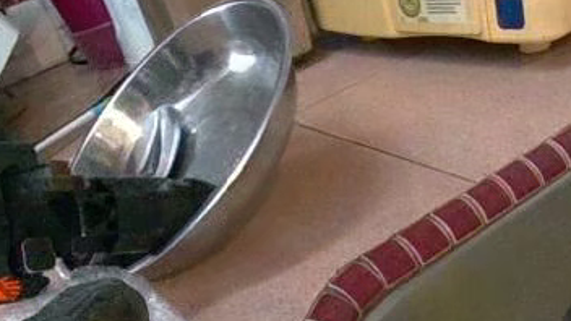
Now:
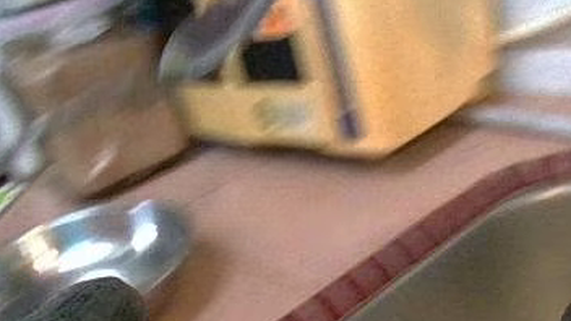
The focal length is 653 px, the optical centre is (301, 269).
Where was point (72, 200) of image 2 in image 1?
hidden
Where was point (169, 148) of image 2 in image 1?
[302, 43]
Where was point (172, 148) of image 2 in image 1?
[305, 43]
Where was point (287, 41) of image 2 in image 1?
out of view
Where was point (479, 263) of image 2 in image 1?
out of view
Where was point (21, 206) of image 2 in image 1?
hidden
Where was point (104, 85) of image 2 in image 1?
out of view
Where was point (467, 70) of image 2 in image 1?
out of view
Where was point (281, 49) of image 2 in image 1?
out of view
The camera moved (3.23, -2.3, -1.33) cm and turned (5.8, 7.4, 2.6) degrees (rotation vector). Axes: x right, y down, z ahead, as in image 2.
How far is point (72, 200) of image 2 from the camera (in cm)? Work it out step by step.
In image 1: hidden, so can't triangulate
Estimated depth: about 53.3 cm
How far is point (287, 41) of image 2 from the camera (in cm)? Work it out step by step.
In image 1: out of view, so can't triangulate
Estimated depth: about 39.5 cm
